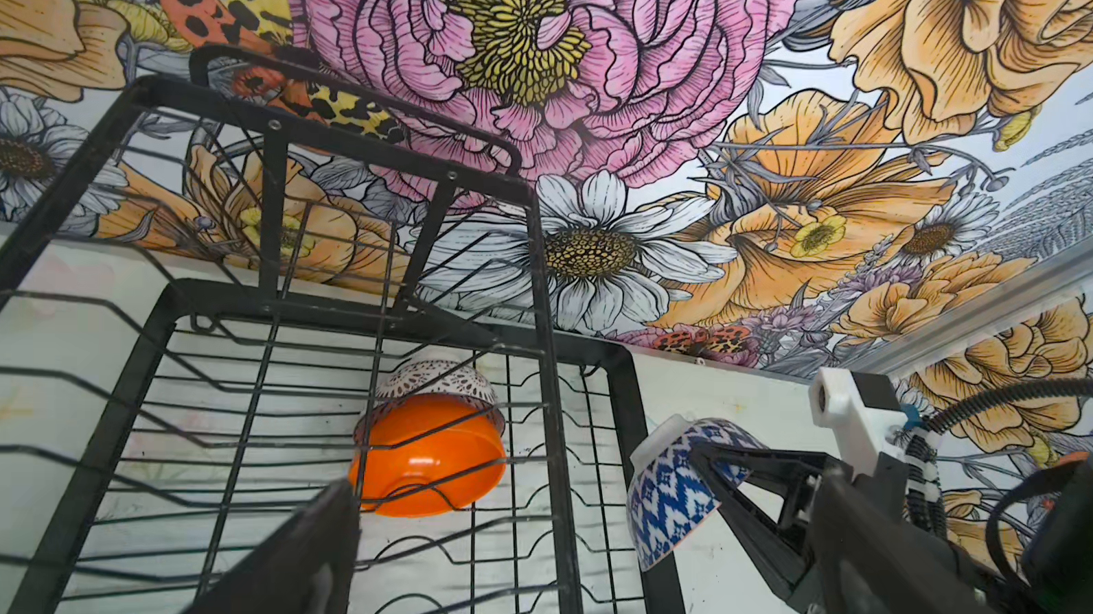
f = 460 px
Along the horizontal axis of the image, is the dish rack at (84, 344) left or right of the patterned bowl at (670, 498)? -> left
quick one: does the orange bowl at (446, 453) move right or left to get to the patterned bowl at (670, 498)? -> right
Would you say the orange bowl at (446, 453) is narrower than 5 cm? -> No.
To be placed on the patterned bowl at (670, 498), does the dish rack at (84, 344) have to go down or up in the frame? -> down
